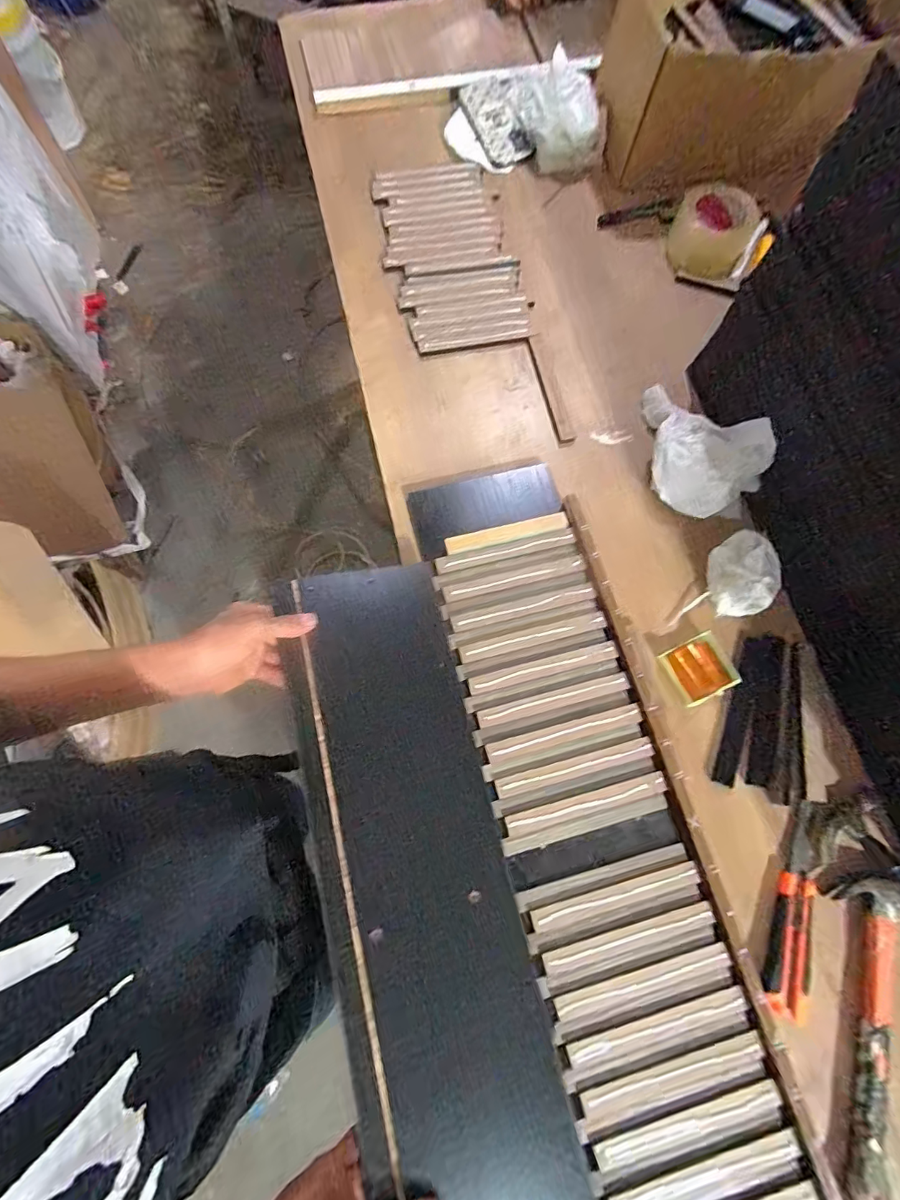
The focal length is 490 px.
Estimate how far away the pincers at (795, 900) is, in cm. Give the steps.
Edge pixels: (854, 793), (773, 1012)
Physical size: about 23.8 cm
Size in the image = sqrt((854 - 773)^2 + (1012 - 793)^2) = 233 px
Distance = focal length * physical size / size in the image = 490 * 23.8 / 233 = 50.1 cm
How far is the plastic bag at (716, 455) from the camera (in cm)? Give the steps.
Edge pixels: (651, 452), (776, 452)
Physical size: about 15.7 cm
Size in the image = 776 - 651 = 125 px
Distance = focal length * physical size / size in the image = 490 * 15.7 / 125 = 61.5 cm
